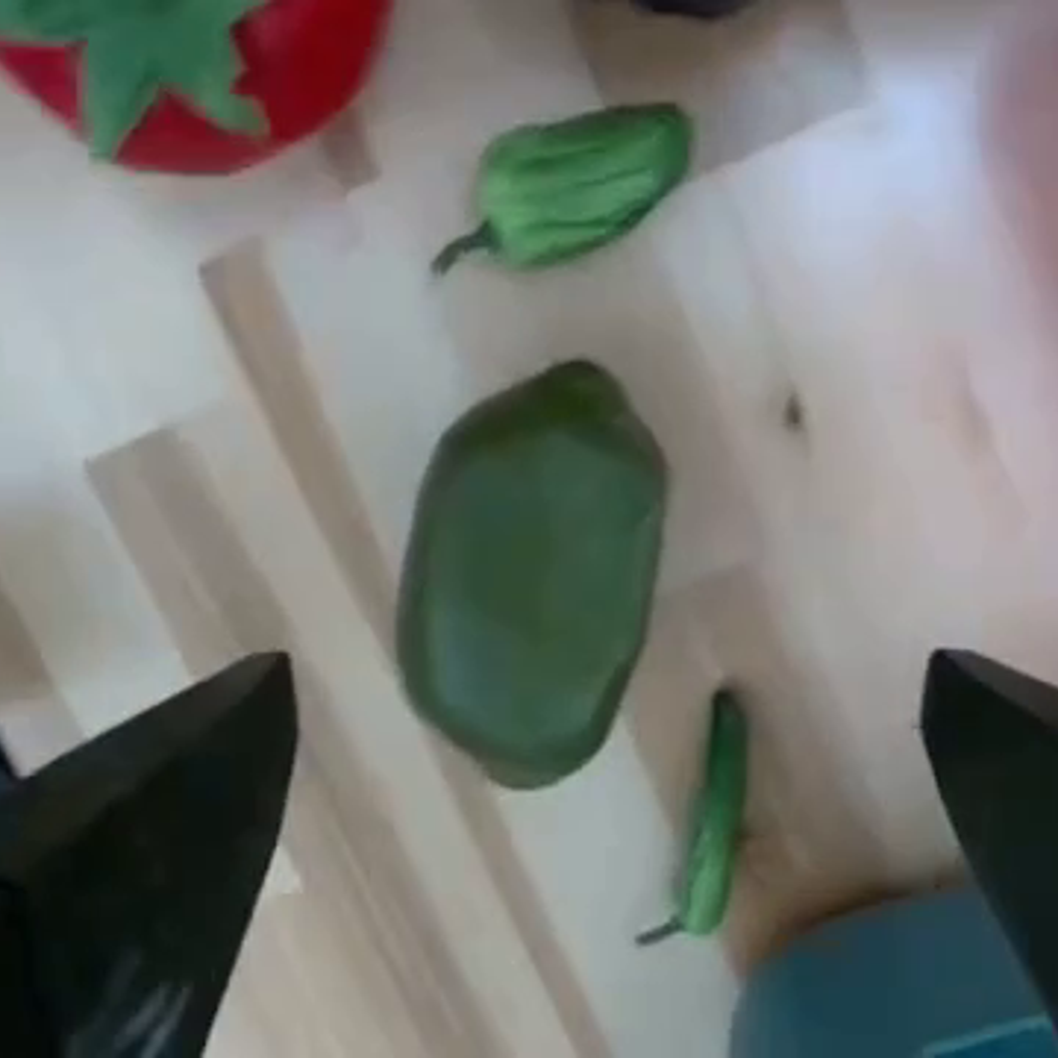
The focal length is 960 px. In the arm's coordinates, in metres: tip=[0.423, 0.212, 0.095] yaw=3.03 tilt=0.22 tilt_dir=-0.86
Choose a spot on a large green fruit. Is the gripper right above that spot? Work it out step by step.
Large green fruit: at (533, 548)
Going straight down, the gripper lands at: (640, 585)
Gap right in the picture ≈ -0.018 m
Gap up in the picture ≈ 0.006 m
Picture right, in the arm's axes = (cos(yaw), sin(yaw)) = (cos(3.03), sin(3.03)) = (-0.994, 0.111)
Picture up, in the arm's axes = (-sin(yaw), cos(yaw)) = (-0.111, -0.994)
Move = gap right · picture right + gap up · picture up = -0.018 · (-0.994, 0.111) + 0.006 · (-0.111, -0.994) = (0.017, -0.008) m
Target = tip + move = (0.423, 0.212) + (0.017, -0.008) = (0.440, 0.204) m
Distance to move = √(0.017² + (-0.008)²) = 0.019 m
Lined up (within 0.02 m)? 0.019 < 0.02, so yes
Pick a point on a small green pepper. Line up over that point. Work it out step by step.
Small green pepper: at (580, 174)
Going straight down, the gripper lands at: (640, 585)
Gap right in the picture ≈ -0.013 m
Gap up in the picture ≈ 0.068 m
Picture right, in the arm's axes = (cos(yaw), sin(yaw)) = (cos(3.03), sin(3.03)) = (-0.994, 0.111)
Picture up, in the arm's axes = (-sin(yaw), cos(yaw)) = (-0.111, -0.994)
Move = gap right · picture right + gap up · picture up = -0.013 · (-0.994, 0.111) + 0.068 · (-0.111, -0.994) = (0.005, -0.069) m
Target = tip + move = (0.423, 0.212) + (0.005, -0.069) = (0.428, 0.143) m
Distance to move = √(0.005² + (-0.069)²) = 0.069 m
Lined up before moving (within 0.02 m)? 0.069 ≥ 0.02, so no
